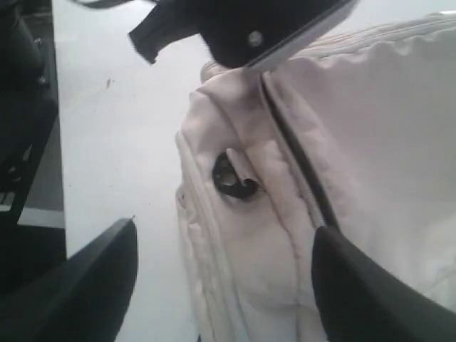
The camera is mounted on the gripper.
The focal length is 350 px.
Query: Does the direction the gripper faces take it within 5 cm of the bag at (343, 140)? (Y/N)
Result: N
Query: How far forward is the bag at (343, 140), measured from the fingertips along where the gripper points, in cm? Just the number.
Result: 20.8
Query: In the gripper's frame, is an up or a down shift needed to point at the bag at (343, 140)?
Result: down
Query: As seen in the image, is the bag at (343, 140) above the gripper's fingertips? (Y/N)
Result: Y
